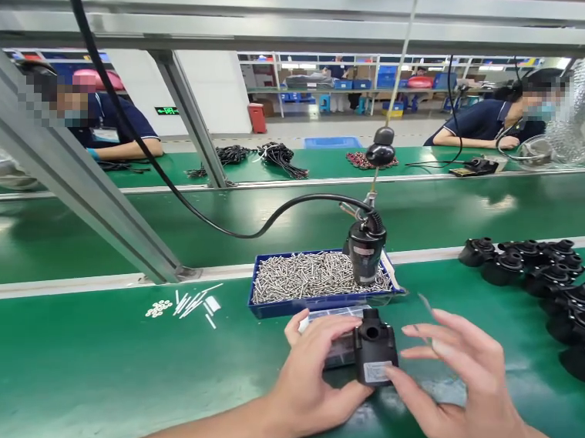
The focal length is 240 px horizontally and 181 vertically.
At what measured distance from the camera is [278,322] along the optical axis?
0.41 m

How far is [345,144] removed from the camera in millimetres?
1562

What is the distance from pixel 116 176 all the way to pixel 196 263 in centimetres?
56.3

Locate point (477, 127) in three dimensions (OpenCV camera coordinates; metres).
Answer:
(0.918, -0.607, 1.032)

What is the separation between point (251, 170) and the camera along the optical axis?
1.10m

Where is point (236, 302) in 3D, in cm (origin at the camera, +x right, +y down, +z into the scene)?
(-9.0, 19.0, 44.8)

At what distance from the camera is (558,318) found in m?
0.31

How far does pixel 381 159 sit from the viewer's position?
0.547 feet

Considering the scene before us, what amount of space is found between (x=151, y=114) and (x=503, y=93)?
458.0 centimetres

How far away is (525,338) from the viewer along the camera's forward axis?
0.32 meters

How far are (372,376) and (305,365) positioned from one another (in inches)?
2.67

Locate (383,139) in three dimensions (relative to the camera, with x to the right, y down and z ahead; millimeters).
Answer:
(65, -75, 160)

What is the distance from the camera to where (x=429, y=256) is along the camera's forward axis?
0.48m

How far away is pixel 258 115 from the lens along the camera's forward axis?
13.004 feet

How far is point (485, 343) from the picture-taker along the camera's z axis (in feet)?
0.59
